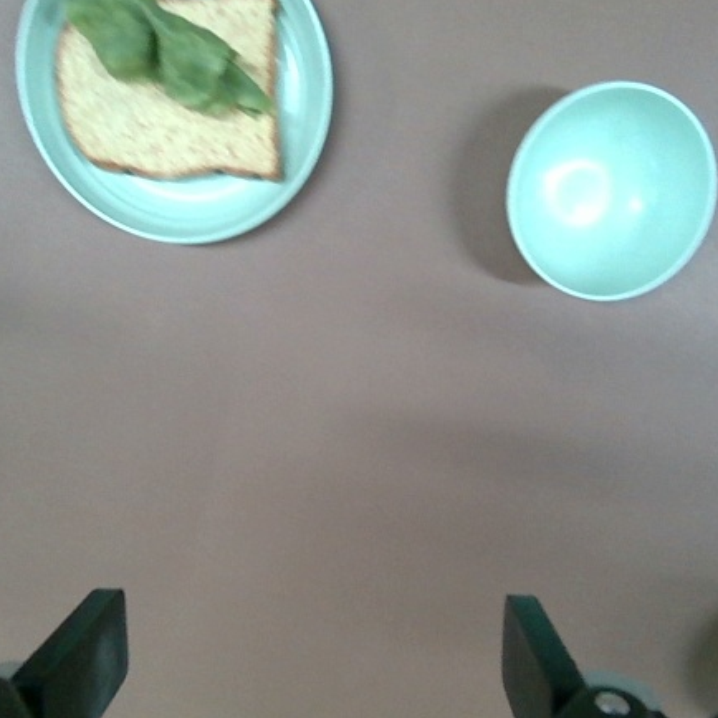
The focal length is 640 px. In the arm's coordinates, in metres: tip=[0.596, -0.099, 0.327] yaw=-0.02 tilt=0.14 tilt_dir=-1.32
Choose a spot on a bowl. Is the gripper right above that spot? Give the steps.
Bowl: pixel (612, 177)
Spot straight below the gripper: (325, 372)
Offset right in the image: about 0.205 m
Offset up in the image: about 0.136 m
Image right, in the arm's axes = (cos(yaw), sin(yaw)) = (cos(-0.02), sin(-0.02)) = (1.000, -0.020)
Image up, in the arm's axes = (-sin(yaw), cos(yaw)) = (0.020, 1.000)
Move = offset right * image right + offset up * image up = 0.205 * (1.000, -0.020) + 0.136 * (0.020, 1.000) = (0.208, 0.132) m
Target = tip + move = (0.596, -0.099) + (0.208, 0.132) = (0.804, 0.033) m
Length of the move = sqrt(0.208^2 + 0.132^2) = 0.246 m
Lined up (within 0.02 m)? 0.246 >= 0.02, so no
